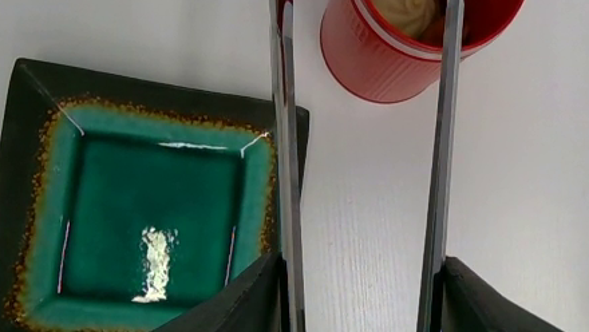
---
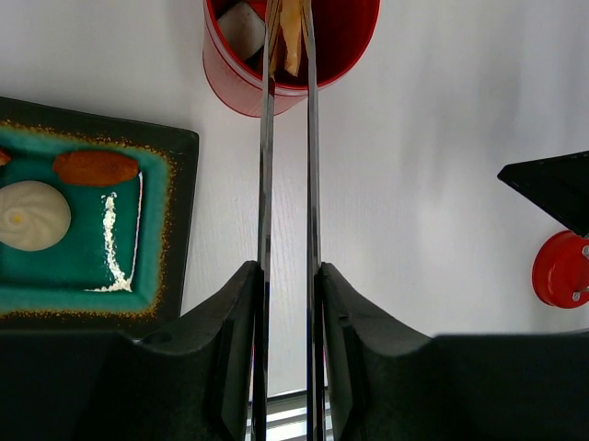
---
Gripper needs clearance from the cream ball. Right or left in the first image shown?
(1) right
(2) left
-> 2
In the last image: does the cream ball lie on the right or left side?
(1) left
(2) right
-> 1
